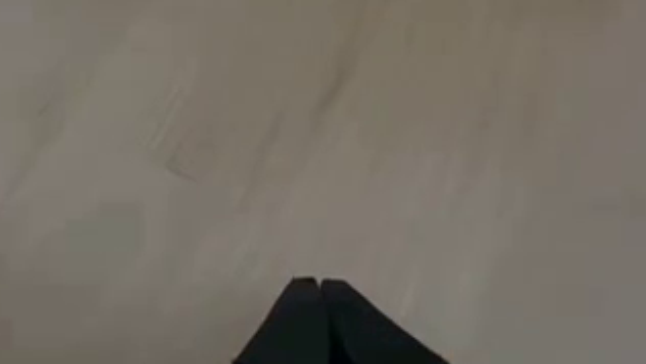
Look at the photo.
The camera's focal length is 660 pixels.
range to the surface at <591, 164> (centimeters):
13
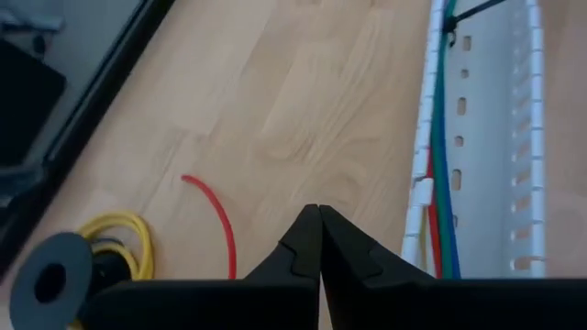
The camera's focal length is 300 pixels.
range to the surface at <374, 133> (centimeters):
20
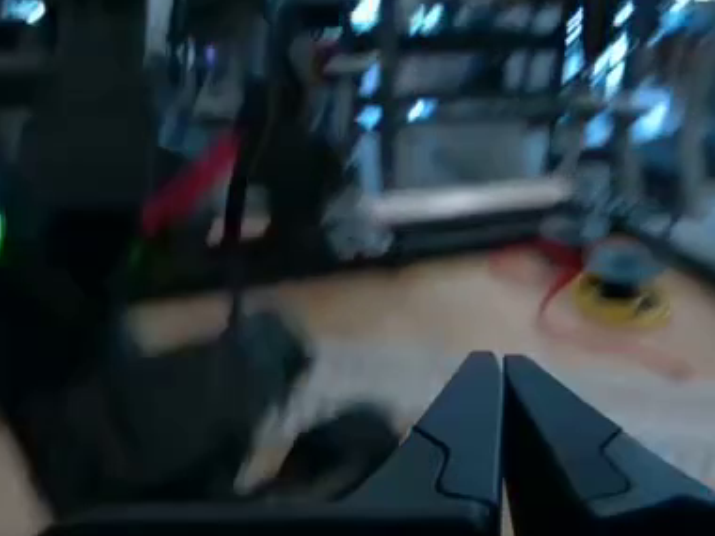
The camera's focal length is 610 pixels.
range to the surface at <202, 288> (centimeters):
56
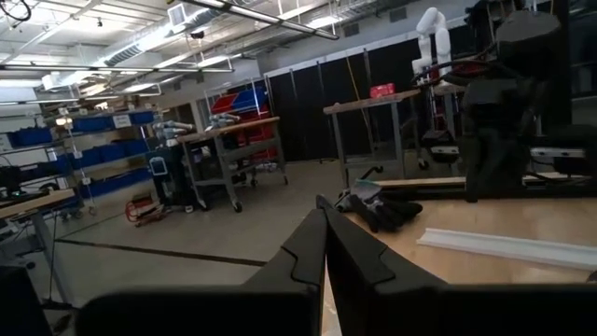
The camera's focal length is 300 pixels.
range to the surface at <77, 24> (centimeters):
431
